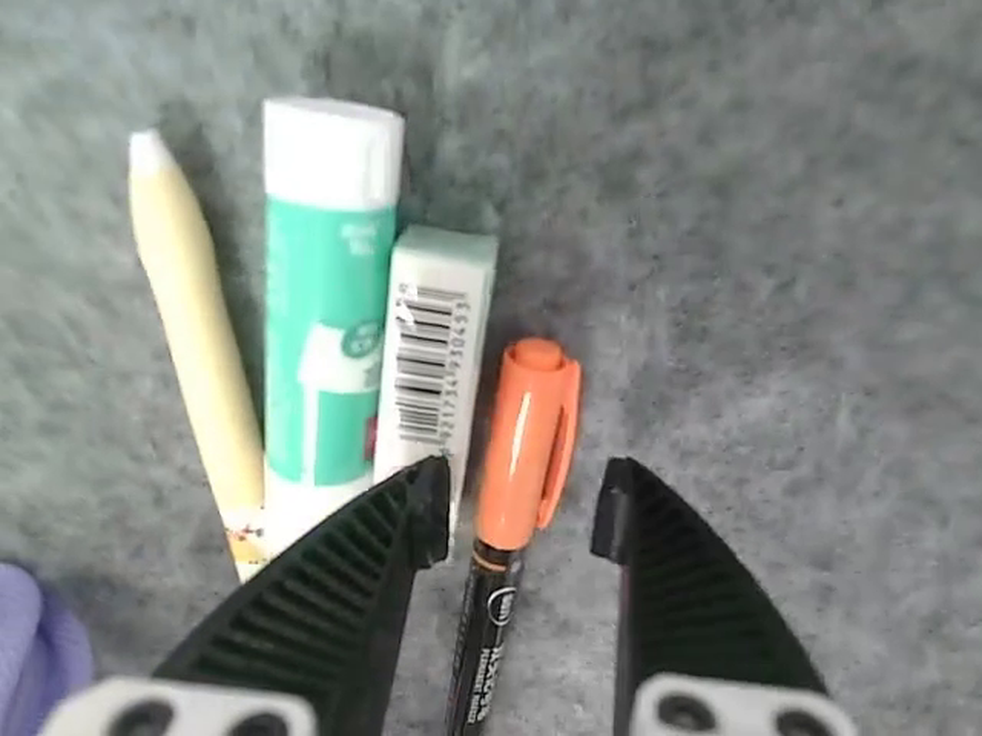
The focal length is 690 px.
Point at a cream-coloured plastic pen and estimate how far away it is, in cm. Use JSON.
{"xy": [175, 246], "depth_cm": 12.0}
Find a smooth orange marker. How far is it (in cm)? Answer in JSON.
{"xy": [537, 407], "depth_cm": 12.4}
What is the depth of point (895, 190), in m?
0.116
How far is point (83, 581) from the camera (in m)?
0.155
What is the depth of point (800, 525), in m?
0.144
